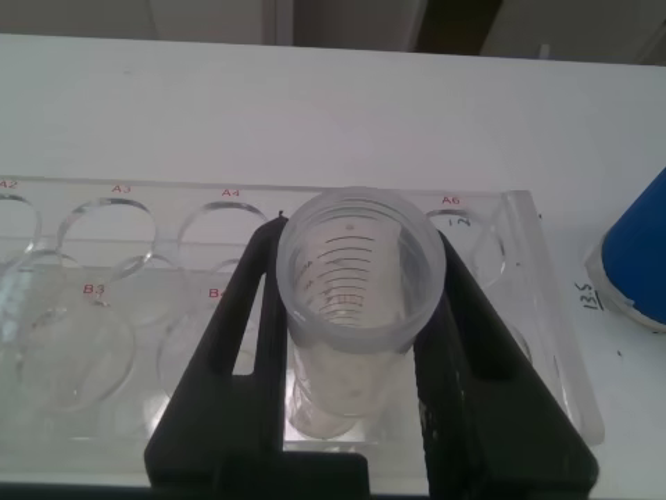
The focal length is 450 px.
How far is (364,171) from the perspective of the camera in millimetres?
237

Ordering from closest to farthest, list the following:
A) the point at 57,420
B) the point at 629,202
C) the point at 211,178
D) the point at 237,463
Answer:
1. the point at 237,463
2. the point at 57,420
3. the point at 211,178
4. the point at 629,202

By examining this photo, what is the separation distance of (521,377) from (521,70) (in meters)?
0.262

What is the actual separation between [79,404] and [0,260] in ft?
0.246

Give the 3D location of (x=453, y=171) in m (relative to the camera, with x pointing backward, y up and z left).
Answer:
(-0.244, 0.042, -0.063)

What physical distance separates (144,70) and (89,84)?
0.104ft

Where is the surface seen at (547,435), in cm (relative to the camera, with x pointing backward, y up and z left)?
(-7.1, -2.9, -3.3)

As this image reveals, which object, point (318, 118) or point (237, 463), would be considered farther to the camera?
point (318, 118)

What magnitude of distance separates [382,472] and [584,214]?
166 millimetres

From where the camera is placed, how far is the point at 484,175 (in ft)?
0.803

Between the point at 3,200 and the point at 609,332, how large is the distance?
286mm

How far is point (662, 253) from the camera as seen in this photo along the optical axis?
19.6 centimetres

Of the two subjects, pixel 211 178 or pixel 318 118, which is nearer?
pixel 211 178

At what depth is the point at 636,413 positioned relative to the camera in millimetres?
189

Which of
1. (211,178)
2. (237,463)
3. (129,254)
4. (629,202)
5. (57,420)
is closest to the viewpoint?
(237,463)

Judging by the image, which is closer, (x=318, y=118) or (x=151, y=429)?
(x=151, y=429)

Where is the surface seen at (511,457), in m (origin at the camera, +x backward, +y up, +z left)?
(-0.067, -0.031, -0.026)

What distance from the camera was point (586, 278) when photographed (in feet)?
0.717

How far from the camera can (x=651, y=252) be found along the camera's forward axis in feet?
0.658

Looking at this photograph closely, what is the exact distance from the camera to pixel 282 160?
23.5 cm

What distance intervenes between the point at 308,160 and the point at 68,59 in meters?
0.157

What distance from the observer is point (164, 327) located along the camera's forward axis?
0.176 metres

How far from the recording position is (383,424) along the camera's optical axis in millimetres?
173
